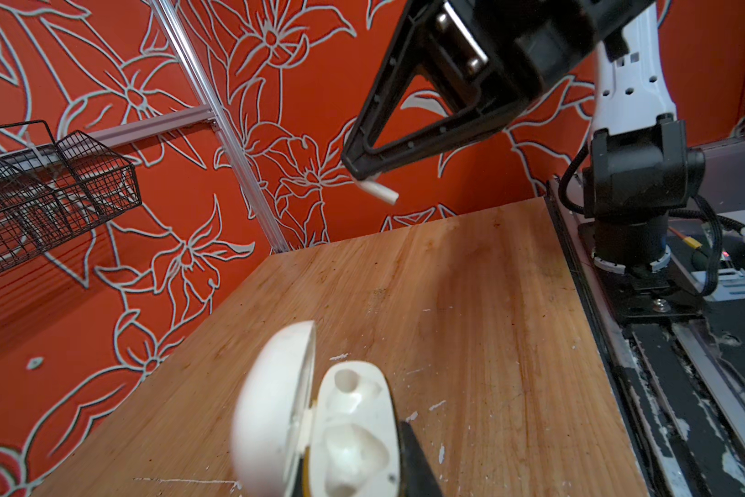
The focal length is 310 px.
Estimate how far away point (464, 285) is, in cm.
44.9
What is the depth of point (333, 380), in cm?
7.9
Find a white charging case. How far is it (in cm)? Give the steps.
Pixel: (342, 430)
Opposite edges: (232, 433), (397, 434)
Size in the image = sqrt((397 - 232)**2 + (434 - 433)**2) = 165 px
True size ~ 3.7 cm
Depth = focal length * true size / size in the image = 310 * 3.7 / 165 = 7.0 cm
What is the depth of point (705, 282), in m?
0.300
